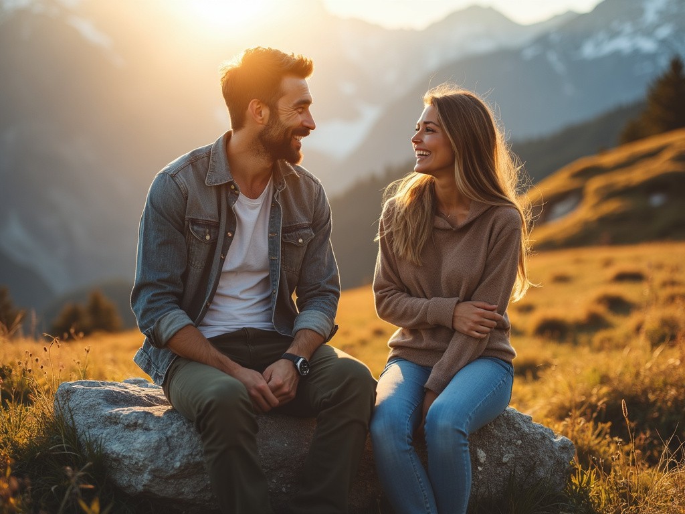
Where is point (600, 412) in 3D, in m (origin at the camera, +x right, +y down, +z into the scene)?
(2.79, 1.68, 5.98)

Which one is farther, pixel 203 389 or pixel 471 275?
pixel 471 275

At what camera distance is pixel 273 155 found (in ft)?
13.1

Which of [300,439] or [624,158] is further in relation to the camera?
[624,158]

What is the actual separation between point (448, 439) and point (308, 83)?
263 centimetres

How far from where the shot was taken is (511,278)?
12.4 ft

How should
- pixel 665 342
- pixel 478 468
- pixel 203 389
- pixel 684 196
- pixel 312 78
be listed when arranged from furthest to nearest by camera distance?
1. pixel 684 196
2. pixel 665 342
3. pixel 312 78
4. pixel 478 468
5. pixel 203 389

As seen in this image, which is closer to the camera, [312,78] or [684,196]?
[312,78]

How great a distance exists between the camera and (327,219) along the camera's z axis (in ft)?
14.4

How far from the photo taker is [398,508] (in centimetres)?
324

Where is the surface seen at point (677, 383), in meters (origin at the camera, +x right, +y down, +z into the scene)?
(3.54, 1.33, 5.84)

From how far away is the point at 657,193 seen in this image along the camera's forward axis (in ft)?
100

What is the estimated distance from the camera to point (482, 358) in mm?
3764

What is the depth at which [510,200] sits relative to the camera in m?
3.97

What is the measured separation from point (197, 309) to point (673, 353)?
20.0ft

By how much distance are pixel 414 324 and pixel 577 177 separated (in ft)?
131

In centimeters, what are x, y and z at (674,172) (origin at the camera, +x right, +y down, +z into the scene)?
(1857, -473, 3095)

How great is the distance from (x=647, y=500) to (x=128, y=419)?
11.3 ft

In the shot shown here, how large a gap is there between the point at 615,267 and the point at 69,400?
1534cm

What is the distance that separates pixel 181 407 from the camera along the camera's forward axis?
3359mm

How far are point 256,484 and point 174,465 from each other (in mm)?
636

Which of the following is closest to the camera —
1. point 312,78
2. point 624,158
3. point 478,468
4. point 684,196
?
point 478,468

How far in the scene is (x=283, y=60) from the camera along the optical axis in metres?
3.85
